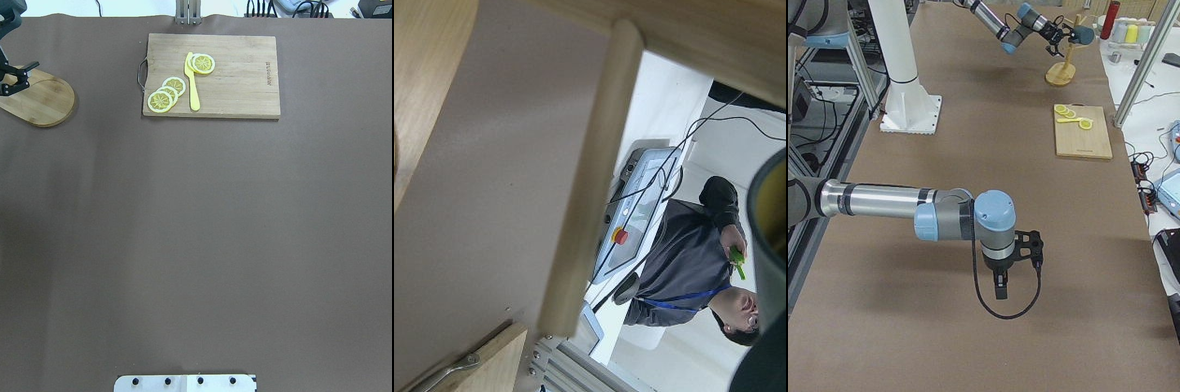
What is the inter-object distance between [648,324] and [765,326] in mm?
1636

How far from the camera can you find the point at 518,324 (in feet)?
1.48

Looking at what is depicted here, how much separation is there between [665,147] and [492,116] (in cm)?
71.2

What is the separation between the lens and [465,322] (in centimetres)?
37.5

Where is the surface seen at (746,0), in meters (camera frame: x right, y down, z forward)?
(0.039, -0.049, 0.105)

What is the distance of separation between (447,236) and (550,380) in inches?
12.19

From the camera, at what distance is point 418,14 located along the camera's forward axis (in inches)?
7.60

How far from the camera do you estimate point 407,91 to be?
20.8 cm

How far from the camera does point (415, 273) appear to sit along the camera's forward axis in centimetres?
29.0

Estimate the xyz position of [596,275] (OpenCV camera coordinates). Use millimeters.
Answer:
(13, 156, 854)

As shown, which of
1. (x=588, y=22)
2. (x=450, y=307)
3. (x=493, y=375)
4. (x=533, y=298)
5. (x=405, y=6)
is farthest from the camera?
(x=533, y=298)

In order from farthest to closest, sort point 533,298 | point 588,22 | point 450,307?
point 533,298 → point 450,307 → point 588,22

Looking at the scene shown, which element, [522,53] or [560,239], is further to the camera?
[522,53]

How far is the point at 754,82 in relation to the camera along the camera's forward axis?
0.11 metres

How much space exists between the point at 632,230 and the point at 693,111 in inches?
12.75

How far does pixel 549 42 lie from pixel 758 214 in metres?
0.21

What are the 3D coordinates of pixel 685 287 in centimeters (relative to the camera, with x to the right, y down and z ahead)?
(34.5, 33.1, 155.6)

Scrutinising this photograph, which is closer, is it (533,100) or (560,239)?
(560,239)

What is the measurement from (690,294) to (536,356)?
115.4cm

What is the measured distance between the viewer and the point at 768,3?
0.10m

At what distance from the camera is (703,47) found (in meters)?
0.11

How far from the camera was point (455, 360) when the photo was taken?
0.39 meters

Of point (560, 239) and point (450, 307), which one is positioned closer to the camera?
point (560, 239)
